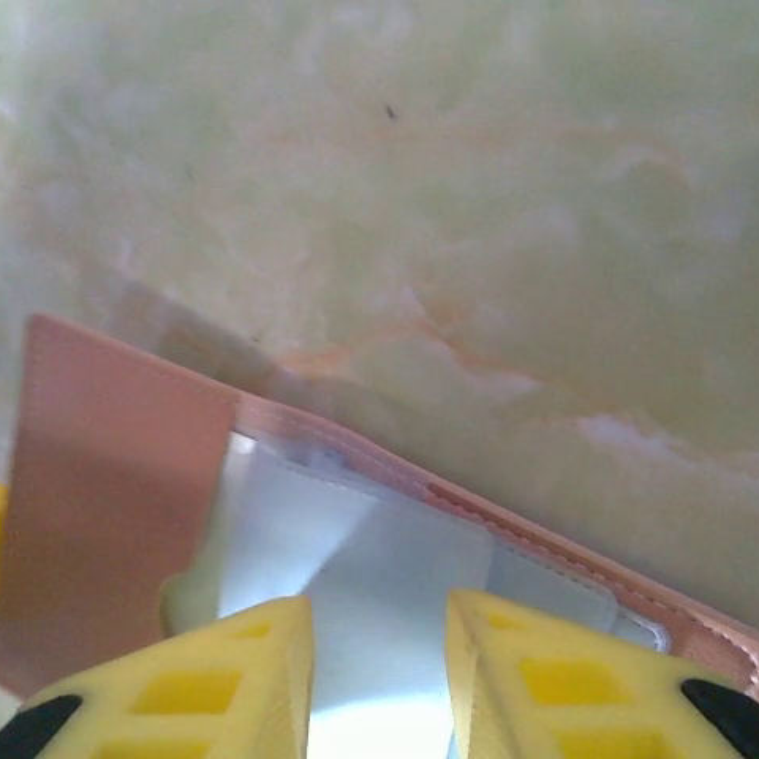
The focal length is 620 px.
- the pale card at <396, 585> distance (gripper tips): 2 cm.
